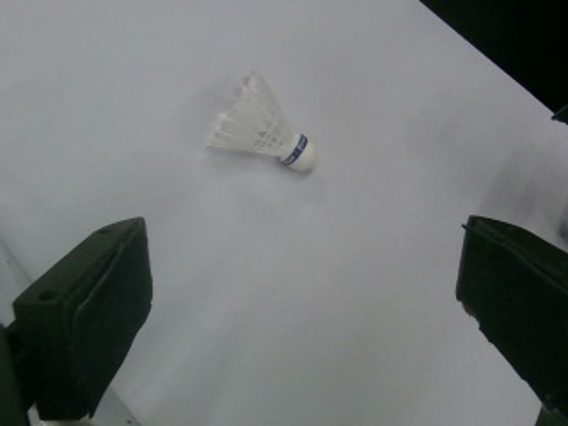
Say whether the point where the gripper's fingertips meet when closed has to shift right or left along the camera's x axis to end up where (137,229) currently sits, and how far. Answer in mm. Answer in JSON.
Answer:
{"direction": "left", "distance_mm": 37}

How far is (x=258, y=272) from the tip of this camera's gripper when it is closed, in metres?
0.151

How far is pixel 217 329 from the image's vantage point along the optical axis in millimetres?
234

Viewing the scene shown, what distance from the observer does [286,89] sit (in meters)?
0.343

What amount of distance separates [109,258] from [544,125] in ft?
1.685

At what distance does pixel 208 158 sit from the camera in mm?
285

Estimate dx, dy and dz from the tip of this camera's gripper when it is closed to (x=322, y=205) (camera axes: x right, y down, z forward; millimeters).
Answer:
(25, -14, 188)

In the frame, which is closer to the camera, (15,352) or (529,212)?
(15,352)

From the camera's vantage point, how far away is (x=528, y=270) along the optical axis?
75 mm

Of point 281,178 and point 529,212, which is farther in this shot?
point 529,212

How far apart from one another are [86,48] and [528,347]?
1.088ft

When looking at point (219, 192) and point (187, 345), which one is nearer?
point (187, 345)

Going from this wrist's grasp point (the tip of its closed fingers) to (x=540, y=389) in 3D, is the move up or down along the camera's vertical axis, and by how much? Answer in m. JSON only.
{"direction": "down", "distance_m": 0.025}

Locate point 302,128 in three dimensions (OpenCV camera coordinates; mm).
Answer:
(15, -72, 329)

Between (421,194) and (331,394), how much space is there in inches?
7.40

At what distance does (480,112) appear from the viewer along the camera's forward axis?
0.423 m

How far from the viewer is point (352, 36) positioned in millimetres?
410

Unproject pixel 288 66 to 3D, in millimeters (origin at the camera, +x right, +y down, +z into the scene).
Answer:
(4, -136, 358)

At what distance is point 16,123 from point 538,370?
11.74 inches

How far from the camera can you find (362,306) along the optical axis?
275 mm

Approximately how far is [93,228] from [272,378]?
5.70 inches

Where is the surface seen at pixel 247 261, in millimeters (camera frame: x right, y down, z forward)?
(-25, 33, 260)

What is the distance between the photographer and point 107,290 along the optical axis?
0.072 metres

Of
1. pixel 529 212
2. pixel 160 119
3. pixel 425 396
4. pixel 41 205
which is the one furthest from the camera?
pixel 529 212

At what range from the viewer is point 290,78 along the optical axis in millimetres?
351

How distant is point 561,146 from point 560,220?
10.7cm

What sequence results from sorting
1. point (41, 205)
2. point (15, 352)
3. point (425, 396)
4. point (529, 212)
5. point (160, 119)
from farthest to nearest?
1. point (529, 212)
2. point (160, 119)
3. point (425, 396)
4. point (41, 205)
5. point (15, 352)
